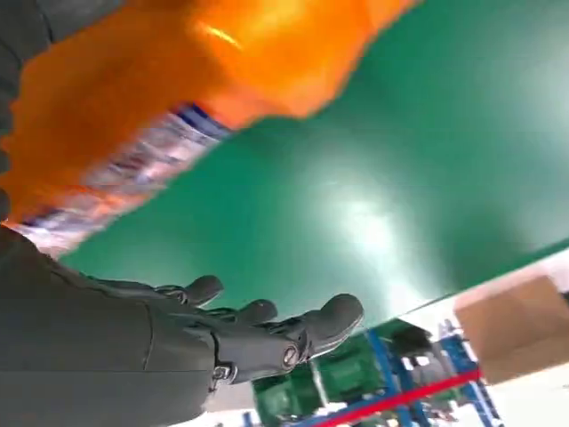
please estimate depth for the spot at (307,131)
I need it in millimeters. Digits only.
247
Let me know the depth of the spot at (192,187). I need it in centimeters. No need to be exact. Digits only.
26
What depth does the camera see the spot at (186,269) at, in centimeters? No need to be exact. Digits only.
35
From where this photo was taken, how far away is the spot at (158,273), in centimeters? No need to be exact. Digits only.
34
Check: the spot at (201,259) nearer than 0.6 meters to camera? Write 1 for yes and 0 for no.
1
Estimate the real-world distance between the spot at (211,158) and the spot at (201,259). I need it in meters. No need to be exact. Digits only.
0.13
